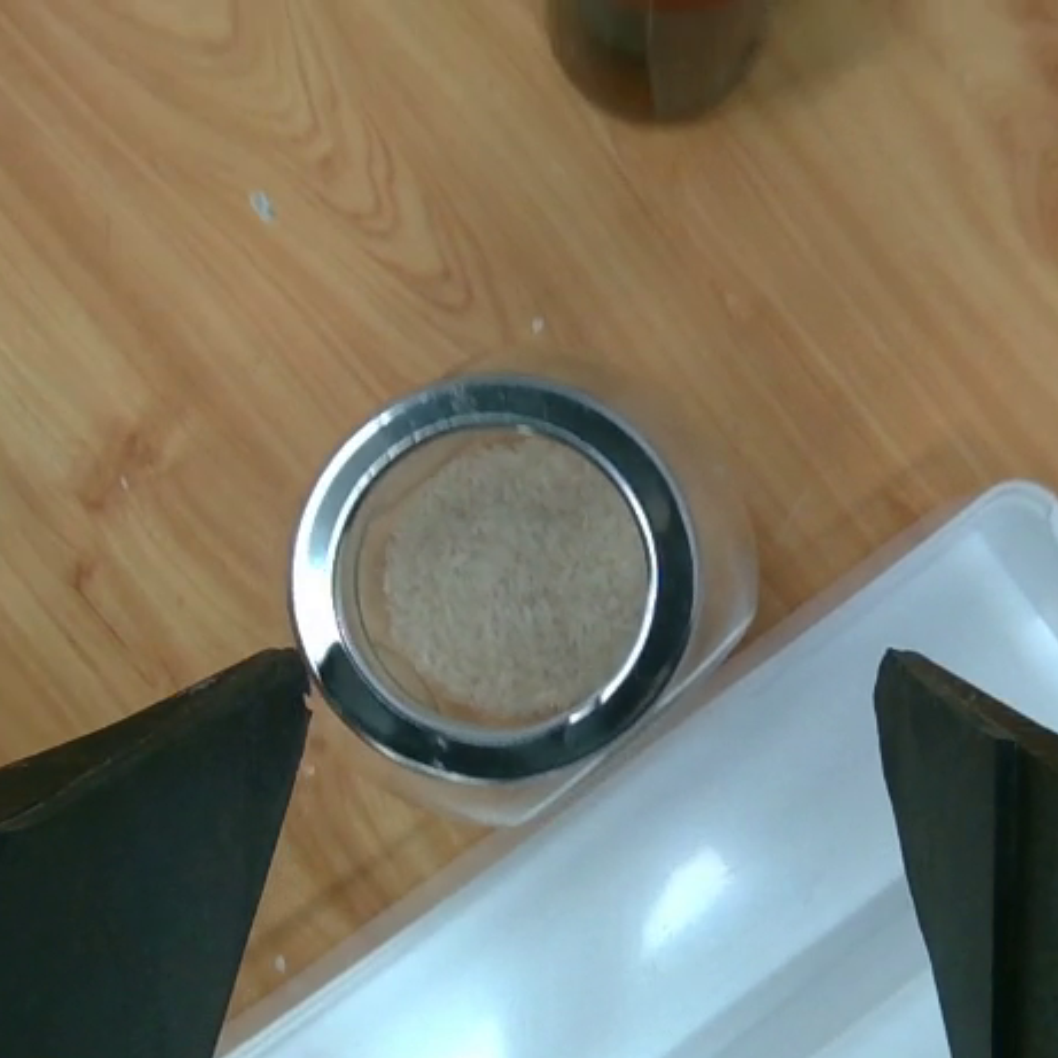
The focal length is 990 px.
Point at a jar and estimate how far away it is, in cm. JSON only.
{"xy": [652, 56], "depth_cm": 23.8}
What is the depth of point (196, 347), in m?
0.267
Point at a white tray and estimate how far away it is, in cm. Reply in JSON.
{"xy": [666, 951], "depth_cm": 25.9}
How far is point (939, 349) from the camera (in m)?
0.275
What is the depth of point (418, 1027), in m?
0.255
